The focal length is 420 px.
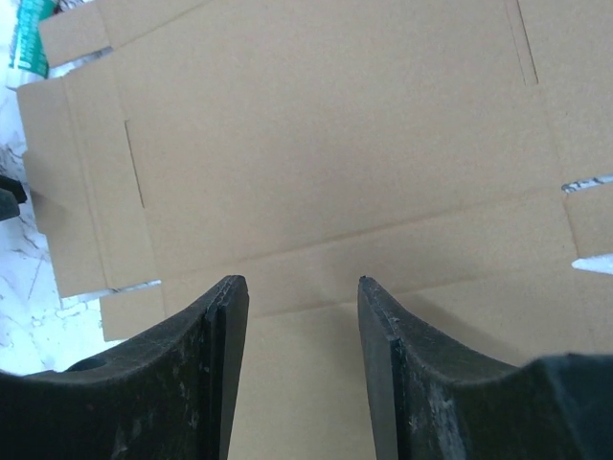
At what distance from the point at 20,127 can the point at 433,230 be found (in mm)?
278

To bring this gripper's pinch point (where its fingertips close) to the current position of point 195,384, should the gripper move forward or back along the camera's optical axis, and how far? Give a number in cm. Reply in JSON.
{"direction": "back", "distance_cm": 6.1}

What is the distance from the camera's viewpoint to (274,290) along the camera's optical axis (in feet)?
0.667

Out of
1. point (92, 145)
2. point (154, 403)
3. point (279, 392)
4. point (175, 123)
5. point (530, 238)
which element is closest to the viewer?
point (154, 403)

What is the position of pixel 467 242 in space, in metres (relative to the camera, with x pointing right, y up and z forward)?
(0.067, -0.005, 0.170)

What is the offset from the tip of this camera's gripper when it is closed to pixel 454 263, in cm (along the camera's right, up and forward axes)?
(6.4, 0.6, 2.3)

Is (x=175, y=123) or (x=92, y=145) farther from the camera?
(x=92, y=145)

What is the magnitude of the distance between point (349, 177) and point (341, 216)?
1.8 cm

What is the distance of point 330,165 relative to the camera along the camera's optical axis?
7.65 inches

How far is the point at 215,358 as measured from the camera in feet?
0.338

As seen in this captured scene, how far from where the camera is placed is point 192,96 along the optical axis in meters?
0.227

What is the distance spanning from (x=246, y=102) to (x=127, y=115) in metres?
0.080

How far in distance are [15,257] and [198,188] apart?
0.154 m

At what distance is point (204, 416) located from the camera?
0.094 m

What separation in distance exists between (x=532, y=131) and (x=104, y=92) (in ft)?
0.768

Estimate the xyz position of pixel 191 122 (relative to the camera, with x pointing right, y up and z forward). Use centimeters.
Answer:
(-6.2, 5.8, 22.7)

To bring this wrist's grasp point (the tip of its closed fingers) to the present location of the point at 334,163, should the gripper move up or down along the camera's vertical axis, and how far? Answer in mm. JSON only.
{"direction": "up", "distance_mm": 51}

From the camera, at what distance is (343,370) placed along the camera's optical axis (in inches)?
7.41

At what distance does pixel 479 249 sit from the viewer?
0.552ft

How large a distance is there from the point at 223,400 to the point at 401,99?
0.463ft

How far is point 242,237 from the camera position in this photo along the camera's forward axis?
211 millimetres

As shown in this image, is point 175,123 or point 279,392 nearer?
point 279,392

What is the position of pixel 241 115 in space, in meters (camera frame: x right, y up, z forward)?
(-0.033, 0.059, 0.215)

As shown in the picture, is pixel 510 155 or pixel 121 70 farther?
pixel 121 70

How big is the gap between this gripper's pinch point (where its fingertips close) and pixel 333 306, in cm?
4.7

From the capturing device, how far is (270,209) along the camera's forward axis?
0.206 m

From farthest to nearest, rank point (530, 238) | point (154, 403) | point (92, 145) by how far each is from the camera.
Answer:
point (92, 145) → point (530, 238) → point (154, 403)
